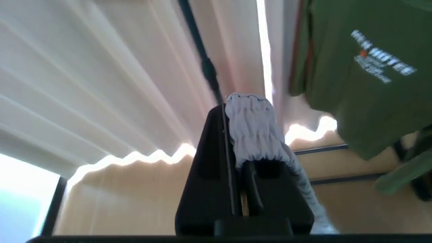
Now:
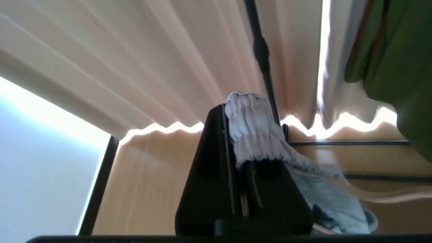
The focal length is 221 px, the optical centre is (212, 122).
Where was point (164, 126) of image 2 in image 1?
[120, 158]
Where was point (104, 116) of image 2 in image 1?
[48, 154]
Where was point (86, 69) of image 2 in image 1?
[23, 103]
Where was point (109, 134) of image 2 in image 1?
[57, 174]
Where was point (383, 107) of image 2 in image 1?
[323, 116]
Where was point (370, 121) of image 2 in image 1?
[315, 130]
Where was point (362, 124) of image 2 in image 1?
[309, 133]
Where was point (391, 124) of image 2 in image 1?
[333, 130]
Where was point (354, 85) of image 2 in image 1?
[298, 98]
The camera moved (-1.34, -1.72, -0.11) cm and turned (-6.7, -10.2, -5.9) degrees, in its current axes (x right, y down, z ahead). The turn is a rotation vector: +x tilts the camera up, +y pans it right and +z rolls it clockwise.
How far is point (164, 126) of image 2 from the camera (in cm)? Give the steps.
Same point in image 1: (120, 158)
Lens distortion: small
With the camera's turn undone = (120, 158) rotated by (6.7, 10.2, 5.9) degrees = (162, 124)
Shift in x = 162 - 164 = -2 px, too small to triangulate
Estimated depth: about 153.1 cm
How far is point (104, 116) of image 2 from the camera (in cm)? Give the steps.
Same point in image 1: (48, 154)
Lens distortion: small
With the camera's turn undone = (48, 154) rotated by (6.7, 10.2, 5.9) degrees = (102, 113)
Shift in y = 113 - 116 = -3 px, too small to triangulate
Estimated depth: about 143.9 cm
